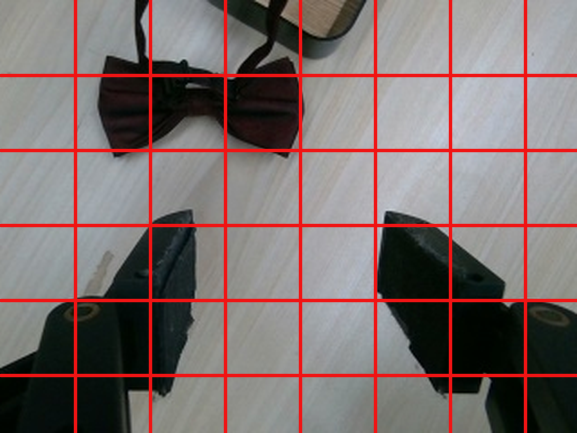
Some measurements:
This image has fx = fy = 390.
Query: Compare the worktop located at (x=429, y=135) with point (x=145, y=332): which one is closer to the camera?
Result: point (x=145, y=332)
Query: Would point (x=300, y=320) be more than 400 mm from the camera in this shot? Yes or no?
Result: No
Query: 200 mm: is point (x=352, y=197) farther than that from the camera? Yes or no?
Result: Yes
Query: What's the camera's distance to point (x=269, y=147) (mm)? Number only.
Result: 229
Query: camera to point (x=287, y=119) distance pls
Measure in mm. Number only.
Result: 228
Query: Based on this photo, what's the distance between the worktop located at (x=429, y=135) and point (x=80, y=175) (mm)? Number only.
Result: 221
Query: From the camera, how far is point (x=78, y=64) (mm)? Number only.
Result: 227
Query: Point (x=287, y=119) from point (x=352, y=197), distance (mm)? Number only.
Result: 65
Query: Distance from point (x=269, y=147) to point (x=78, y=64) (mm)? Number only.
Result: 129
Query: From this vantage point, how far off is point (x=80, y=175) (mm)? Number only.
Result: 229
